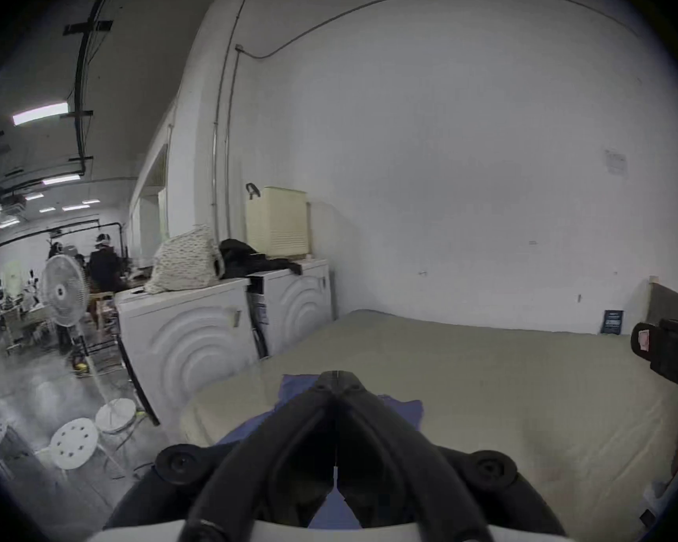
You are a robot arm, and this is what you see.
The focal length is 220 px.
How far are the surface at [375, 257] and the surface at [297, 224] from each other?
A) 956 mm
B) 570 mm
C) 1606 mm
B
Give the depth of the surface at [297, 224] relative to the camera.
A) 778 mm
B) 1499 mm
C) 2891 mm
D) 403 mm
B
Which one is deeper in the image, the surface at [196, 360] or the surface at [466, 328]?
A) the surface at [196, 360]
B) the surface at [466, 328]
B
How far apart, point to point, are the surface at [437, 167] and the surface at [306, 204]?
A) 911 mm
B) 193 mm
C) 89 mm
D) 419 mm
A
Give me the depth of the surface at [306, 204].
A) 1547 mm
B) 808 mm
A
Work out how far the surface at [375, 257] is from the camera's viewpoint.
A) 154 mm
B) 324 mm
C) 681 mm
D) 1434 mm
D
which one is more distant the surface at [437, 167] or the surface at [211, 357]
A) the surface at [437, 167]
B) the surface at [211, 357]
A
